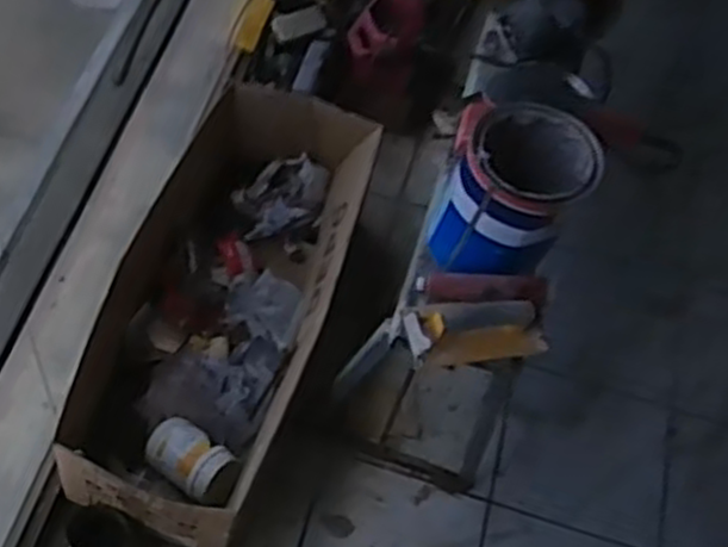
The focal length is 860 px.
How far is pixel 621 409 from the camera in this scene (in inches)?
70.14

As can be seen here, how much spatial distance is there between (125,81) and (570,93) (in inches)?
30.99

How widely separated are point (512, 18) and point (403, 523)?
2.887 ft

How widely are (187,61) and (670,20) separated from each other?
125.8 cm

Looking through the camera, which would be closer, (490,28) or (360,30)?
(490,28)

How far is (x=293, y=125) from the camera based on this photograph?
1.725 metres

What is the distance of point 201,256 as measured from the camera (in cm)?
163.1

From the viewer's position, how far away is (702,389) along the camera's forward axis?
1856 millimetres

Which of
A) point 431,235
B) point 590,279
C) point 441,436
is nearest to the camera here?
point 431,235

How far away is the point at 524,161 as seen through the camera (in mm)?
1242

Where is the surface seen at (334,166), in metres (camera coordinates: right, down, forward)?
(-0.066, -0.210, 1.760)

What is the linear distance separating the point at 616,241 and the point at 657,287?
0.429ft

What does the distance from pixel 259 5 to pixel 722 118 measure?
1147mm

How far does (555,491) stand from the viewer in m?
1.639

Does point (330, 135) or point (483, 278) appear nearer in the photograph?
point (483, 278)

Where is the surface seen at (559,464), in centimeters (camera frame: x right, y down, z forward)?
(35.0, 35.5, 166.7)

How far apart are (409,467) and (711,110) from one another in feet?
4.231

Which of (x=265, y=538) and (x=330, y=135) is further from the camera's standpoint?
(x=330, y=135)

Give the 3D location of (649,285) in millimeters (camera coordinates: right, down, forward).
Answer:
(604, 34, 2044)

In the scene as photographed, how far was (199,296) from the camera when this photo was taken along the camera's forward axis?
1.618 metres

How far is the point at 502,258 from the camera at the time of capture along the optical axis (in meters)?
1.198

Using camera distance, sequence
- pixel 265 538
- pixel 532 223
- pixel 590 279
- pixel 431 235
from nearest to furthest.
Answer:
1. pixel 532 223
2. pixel 431 235
3. pixel 265 538
4. pixel 590 279

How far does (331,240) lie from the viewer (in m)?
1.595
